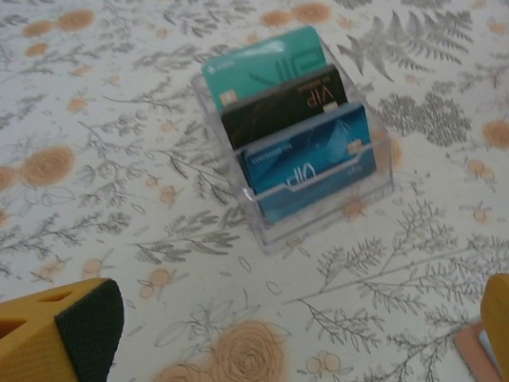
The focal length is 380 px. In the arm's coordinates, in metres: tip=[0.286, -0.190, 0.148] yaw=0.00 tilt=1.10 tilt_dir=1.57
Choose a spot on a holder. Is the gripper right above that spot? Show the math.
Holder: at (321, 203)
Spot straight below the gripper: (306, 375)
Error right in the picture ≈ 0.014 m
Error up in the picture ≈ 0.105 m
Picture right, in the arm's axes = (cos(yaw), sin(yaw)) = (cos(0.00), sin(0.00)) = (1.000, 0.000)
Picture up, in the arm's axes = (-sin(yaw), cos(yaw)) = (0.000, 1.000)
Move = error right × picture right + error up × picture up = 0.014 × (1.000, 0.000) + 0.105 × (0.000, 1.000) = (0.014, 0.105) m
Goal = tip + move = (0.286, -0.190) + (0.014, 0.105) = (0.300, -0.085) m
Length of the move = √(0.014² + 0.105²) = 0.106 m
Lined up (within 0.02 m)? 0.106 ≥ 0.02, so no
